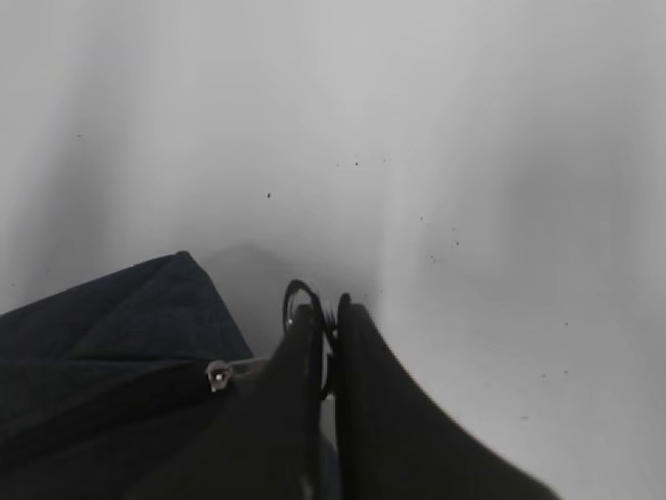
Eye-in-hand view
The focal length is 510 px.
The point at (476, 155) is less than 51 centimetres from camera, true? Return a boolean. true
Give me the depth of the point at (202, 123). I need it in centimetres. It's about 30.2 centimetres away.
Which is the more distant of the point at (475, 43) and the point at (563, 247)? The point at (475, 43) is further away.
camera to the point at (240, 85) distance pls
I need it in centimetres. The depth is 30.0 centimetres.
